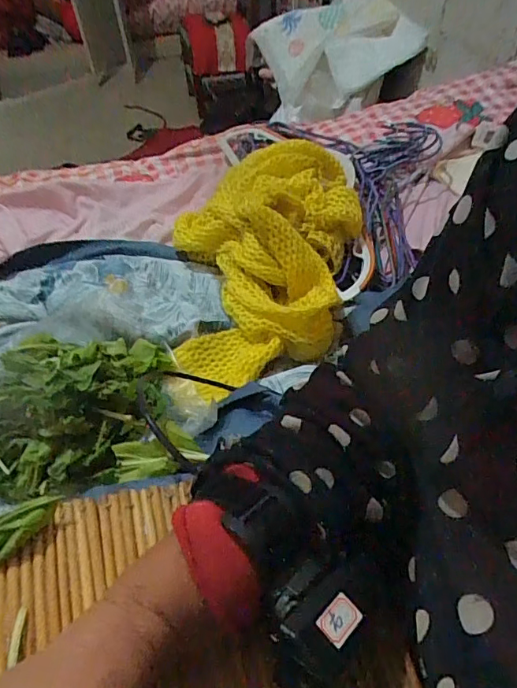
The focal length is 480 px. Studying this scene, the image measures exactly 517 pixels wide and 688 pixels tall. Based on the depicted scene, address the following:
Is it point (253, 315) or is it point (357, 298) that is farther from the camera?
point (357, 298)

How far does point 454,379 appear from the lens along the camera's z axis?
231mm

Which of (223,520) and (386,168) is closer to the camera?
(223,520)

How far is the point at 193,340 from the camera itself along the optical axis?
19.92 inches

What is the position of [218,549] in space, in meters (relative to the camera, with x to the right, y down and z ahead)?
(-0.019, 0.096, 0.227)

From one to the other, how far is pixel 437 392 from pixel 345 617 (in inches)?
4.46

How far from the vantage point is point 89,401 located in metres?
0.400

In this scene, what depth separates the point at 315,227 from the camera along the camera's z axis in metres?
0.572

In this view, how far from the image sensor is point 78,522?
28.7 cm

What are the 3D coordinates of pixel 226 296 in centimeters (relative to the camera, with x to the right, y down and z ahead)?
(-3.7, -5.5, 55.5)

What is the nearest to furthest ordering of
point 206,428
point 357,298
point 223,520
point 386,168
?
point 223,520 → point 206,428 → point 357,298 → point 386,168

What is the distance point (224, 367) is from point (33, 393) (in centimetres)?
18.2

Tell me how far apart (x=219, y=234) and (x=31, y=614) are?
1.414 feet

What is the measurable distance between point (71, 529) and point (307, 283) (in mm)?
359

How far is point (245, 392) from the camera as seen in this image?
17.50 inches

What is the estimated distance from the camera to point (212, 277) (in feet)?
1.939

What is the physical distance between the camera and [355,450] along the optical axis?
262 millimetres

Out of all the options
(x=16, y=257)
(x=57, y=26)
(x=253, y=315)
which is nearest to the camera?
(x=253, y=315)

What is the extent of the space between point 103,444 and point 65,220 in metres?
0.443

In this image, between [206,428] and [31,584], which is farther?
[206,428]

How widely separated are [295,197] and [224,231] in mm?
93

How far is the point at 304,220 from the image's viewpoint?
1.877 feet

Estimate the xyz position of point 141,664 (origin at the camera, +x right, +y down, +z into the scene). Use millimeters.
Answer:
(-47, 129, 195)
